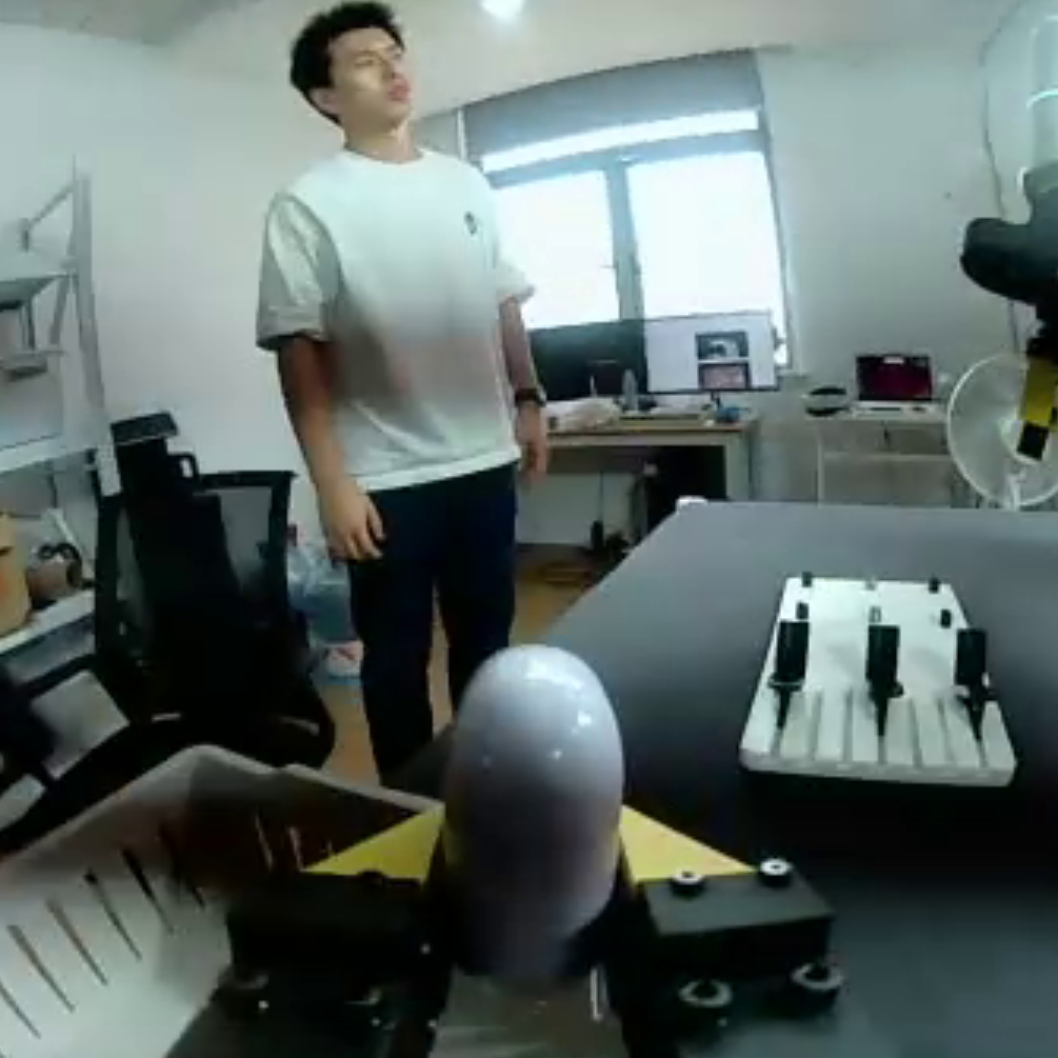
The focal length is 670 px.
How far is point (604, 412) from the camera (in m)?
2.656
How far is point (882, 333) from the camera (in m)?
2.613
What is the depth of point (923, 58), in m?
2.029
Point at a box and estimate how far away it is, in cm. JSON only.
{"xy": [39, 1005], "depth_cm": 15.9}
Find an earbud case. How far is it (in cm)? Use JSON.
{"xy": [532, 806], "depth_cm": 8.1}
